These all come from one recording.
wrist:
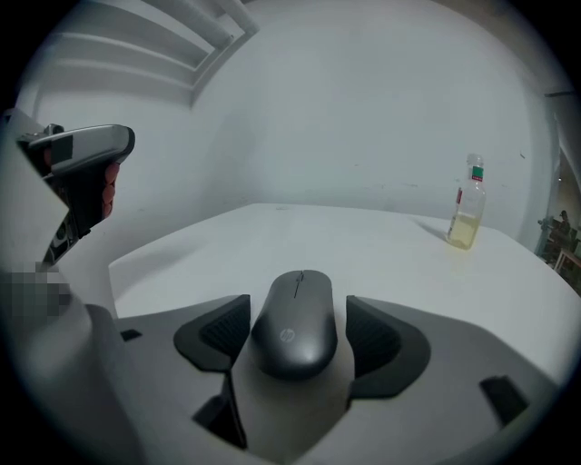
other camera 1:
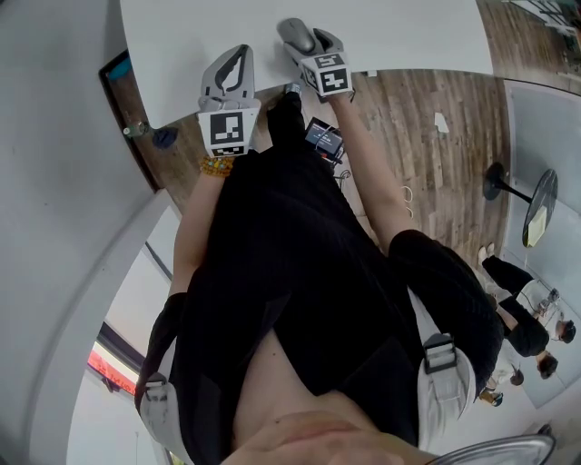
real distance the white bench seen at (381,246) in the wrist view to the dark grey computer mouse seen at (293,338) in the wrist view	243 mm.
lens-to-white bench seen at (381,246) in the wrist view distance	235 mm.
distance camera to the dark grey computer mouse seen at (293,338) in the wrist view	65 mm.
